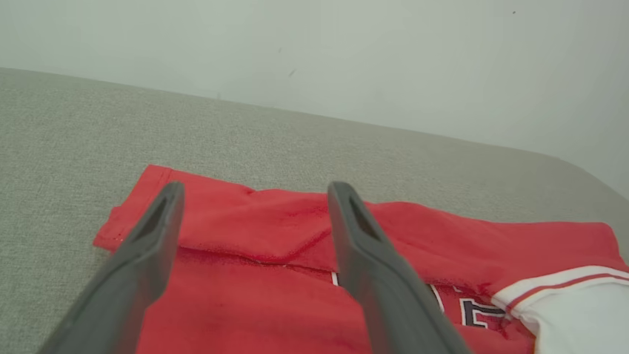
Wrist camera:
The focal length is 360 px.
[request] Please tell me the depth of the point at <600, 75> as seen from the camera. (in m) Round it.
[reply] 0.85 m
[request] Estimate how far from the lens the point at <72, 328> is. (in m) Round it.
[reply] 0.06 m
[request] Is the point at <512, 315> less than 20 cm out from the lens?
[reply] Nope
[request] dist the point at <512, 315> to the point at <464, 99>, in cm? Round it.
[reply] 59 cm
